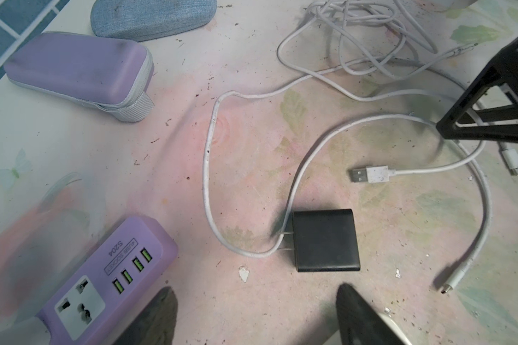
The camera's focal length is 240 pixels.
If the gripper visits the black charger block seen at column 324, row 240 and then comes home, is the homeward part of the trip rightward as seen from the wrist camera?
no
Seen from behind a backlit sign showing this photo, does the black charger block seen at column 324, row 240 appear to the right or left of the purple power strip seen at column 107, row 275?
left
